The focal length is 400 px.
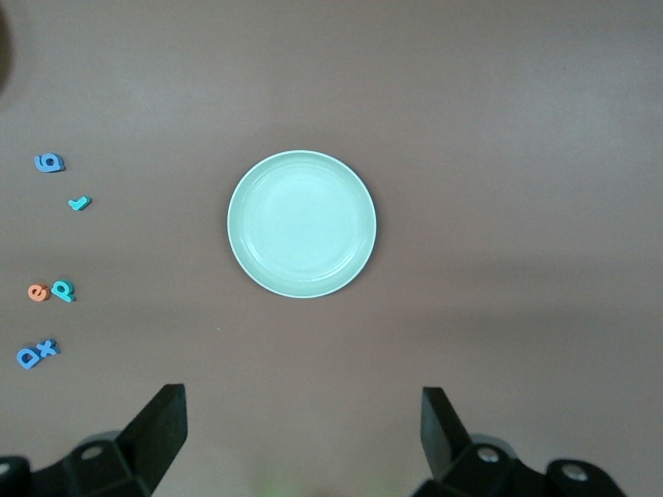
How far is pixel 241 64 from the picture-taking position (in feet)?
1.70

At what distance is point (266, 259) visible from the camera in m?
0.56

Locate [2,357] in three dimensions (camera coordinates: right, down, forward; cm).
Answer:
(-51.2, 16.6, 61.3)

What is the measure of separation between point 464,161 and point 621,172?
211mm

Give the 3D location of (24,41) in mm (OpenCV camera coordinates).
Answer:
(-404, -272, 519)

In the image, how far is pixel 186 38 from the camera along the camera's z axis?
0.51 metres

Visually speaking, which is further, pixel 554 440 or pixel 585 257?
pixel 554 440

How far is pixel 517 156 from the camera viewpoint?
53.3 cm

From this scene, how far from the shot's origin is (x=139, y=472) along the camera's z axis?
0.380ft

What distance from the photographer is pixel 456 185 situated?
54.3cm

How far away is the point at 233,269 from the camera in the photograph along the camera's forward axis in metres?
0.57

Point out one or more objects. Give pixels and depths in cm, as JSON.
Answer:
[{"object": "green plate", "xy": [300, 223], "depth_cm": 55.2}]

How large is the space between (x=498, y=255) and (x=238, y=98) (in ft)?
1.36

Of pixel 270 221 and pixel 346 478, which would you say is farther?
pixel 346 478

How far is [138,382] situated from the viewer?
61.6 cm

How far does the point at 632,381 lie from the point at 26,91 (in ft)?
3.12

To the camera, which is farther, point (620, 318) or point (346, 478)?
point (346, 478)

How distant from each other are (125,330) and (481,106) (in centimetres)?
59.8
